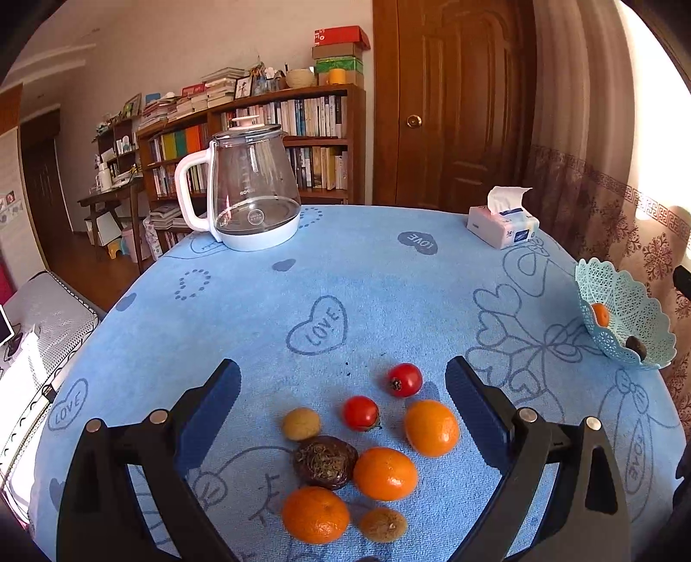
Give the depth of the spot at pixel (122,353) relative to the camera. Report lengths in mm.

213

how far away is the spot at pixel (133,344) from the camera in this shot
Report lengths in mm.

225

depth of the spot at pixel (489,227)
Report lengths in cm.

41.1

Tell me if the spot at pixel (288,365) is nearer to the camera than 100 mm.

no

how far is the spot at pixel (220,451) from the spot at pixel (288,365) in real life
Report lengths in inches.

3.9

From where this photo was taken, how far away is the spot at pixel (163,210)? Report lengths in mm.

1594

